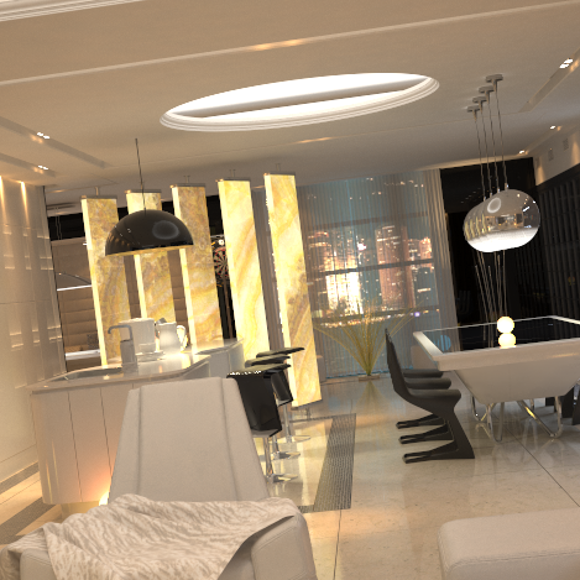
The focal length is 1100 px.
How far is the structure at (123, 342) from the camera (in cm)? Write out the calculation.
Endpoints: (118, 323), (128, 367)
Physical size ≈ 31.0 cm
Apparent size = √((128 − 118)² + (367 − 323)²) = 45 px
Depth = focal length × physical size / apparent size = 1100 × 31.0 / 45 = 757.8 cm
